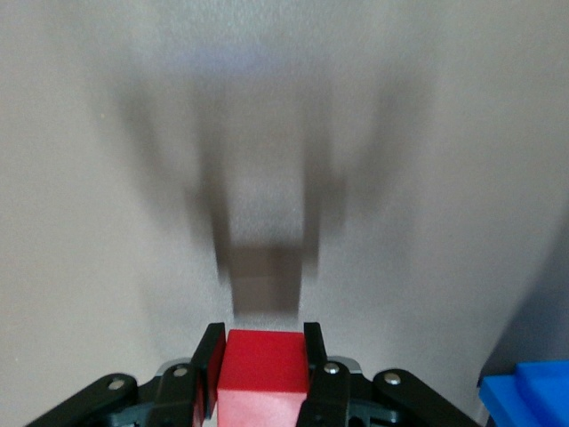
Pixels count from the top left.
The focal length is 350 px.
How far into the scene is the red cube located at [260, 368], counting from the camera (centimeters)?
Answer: roughly 13.4 cm
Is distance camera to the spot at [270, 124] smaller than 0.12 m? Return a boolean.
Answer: false
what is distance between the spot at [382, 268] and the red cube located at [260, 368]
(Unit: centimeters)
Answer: roughly 8.3 cm
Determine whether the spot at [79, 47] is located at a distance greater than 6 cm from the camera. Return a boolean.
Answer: true
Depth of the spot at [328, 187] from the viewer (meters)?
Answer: roughly 0.161 m
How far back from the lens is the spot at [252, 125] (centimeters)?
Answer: roughly 14.8 cm
